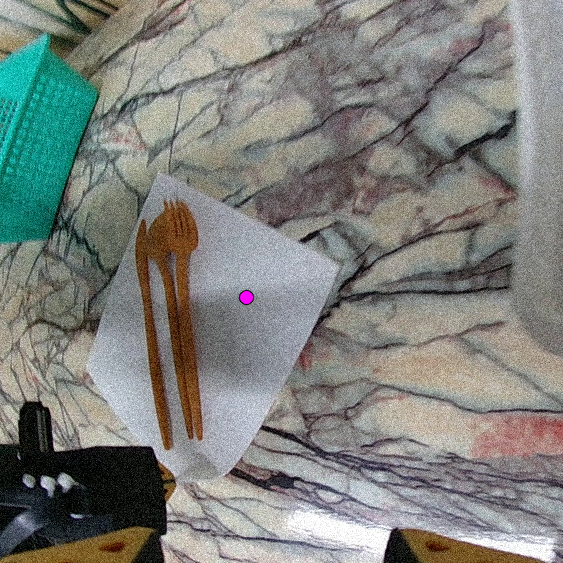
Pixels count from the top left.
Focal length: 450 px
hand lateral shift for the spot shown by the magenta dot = left 2.2 cm
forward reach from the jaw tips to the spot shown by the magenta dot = 19.7 cm
